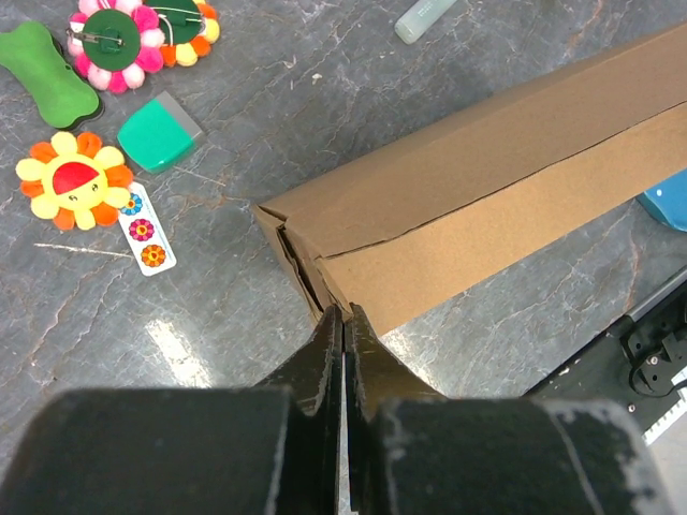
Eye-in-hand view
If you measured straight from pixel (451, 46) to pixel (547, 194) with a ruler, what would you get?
27.2 centimeters
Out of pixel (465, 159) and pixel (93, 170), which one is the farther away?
pixel (93, 170)
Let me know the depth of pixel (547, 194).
18.1 centimeters
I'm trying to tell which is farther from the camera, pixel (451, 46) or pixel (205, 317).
pixel (451, 46)
